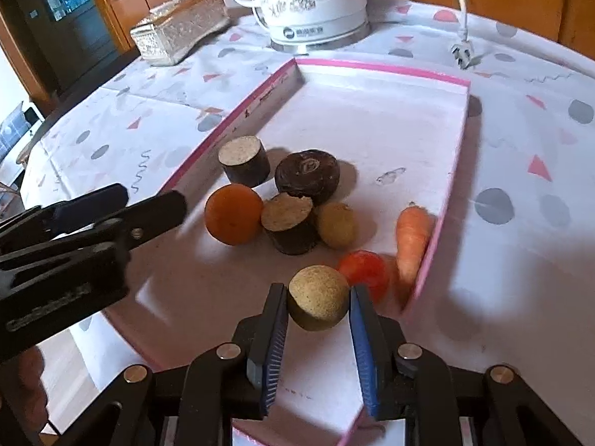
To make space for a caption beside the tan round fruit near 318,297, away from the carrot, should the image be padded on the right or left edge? Left.
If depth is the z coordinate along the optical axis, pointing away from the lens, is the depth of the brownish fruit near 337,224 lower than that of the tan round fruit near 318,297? No.
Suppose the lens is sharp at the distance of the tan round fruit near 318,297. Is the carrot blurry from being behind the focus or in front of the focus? Behind the focus.
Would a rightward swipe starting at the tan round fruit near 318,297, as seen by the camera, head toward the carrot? Yes.
